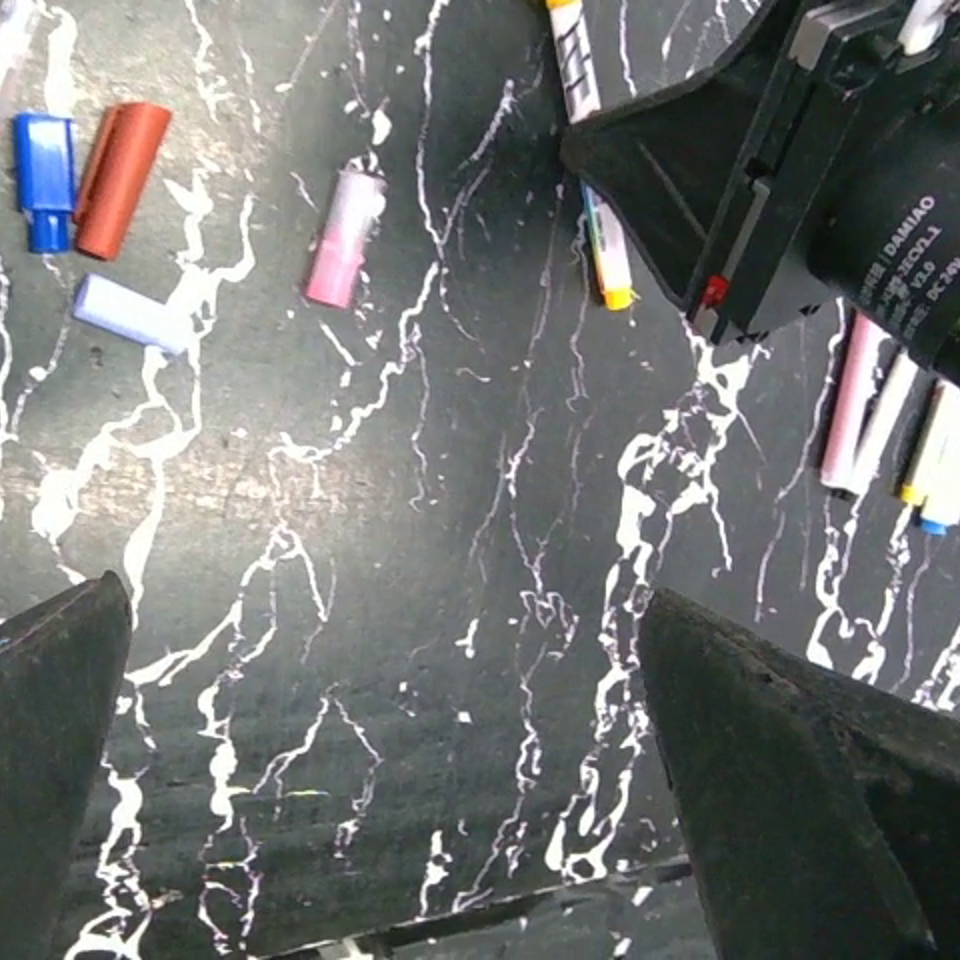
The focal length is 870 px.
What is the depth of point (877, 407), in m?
0.398
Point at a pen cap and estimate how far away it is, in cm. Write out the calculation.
Pixel: (133, 129)
Edges: (85, 253), (143, 102)
Size in the image = √((143 − 85)² + (253 − 102)²) = 162 px
True size ≈ 4.1 cm
Depth = focal length × true size / size in the image = 870 × 4.1 / 162 = 22.0 cm
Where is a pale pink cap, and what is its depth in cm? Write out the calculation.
Pixel: (355, 209)
Edges: (324, 302), (367, 175)
Size in the image = √((367 − 324)² + (302 − 175)²) = 134 px
True size ≈ 4.0 cm
Depth = focal length × true size / size in the image = 870 × 4.0 / 134 = 26.0 cm
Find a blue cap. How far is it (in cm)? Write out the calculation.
Pixel: (43, 131)
Edges: (42, 115), (52, 251)
Size in the image = √((52 − 42)² + (251 − 115)²) = 136 px
True size ≈ 3.2 cm
Depth = focal length × true size / size in the image = 870 × 3.2 / 136 = 20.5 cm
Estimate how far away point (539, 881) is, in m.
0.391
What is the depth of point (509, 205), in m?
0.286
